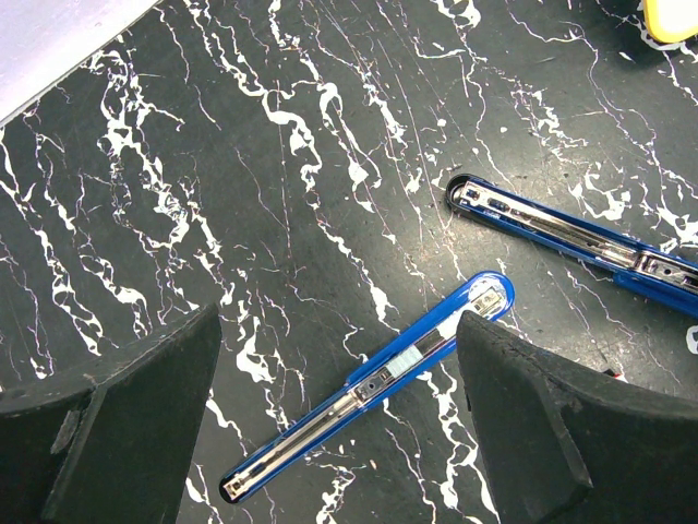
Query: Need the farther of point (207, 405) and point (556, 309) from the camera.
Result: Point (207, 405).
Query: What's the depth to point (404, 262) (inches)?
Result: 13.9in.
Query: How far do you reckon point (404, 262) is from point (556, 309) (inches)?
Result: 4.8in.
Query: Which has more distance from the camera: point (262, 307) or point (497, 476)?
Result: Point (262, 307).
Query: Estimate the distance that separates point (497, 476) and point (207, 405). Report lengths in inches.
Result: 12.9in.
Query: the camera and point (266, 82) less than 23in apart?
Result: Yes.
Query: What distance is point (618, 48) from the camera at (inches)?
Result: 12.7in.
